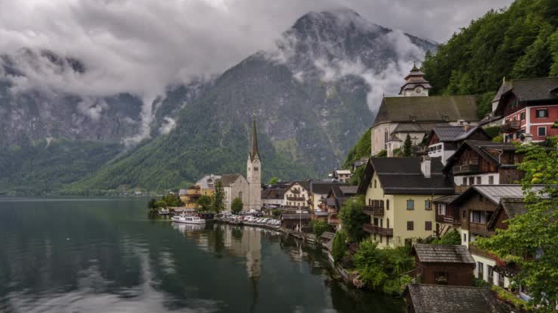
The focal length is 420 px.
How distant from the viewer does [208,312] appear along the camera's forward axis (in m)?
46.1

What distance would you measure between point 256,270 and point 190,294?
53.5 ft

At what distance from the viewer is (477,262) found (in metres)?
41.9

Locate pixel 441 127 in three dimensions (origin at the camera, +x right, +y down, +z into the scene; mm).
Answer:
(26144, -4958, 74515)

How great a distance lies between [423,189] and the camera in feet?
183

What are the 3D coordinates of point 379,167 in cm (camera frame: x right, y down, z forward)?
(1292, 141, 5941)

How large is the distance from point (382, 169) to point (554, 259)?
4157 centimetres

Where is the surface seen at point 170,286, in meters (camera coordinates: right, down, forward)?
(-15.05, 17.72, 56.43)

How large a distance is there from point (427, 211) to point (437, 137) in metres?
19.1

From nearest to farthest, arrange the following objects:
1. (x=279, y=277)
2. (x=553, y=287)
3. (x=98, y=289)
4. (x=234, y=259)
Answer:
(x=553, y=287)
(x=98, y=289)
(x=279, y=277)
(x=234, y=259)

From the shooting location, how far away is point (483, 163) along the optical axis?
50.5 meters

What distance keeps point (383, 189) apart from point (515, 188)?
17346 millimetres

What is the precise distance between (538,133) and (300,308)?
4334cm

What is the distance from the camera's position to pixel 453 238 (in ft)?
158

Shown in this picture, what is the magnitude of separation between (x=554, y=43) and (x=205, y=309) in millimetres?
81597

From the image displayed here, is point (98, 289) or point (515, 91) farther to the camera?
point (515, 91)

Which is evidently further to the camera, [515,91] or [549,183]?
[515,91]

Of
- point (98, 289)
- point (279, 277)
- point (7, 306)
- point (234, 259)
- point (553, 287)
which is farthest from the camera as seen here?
point (234, 259)

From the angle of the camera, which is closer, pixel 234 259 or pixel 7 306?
pixel 7 306

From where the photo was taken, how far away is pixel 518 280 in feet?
63.4

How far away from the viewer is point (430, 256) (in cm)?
4128

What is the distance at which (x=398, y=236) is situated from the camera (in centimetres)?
5564

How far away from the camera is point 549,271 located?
17.3 metres
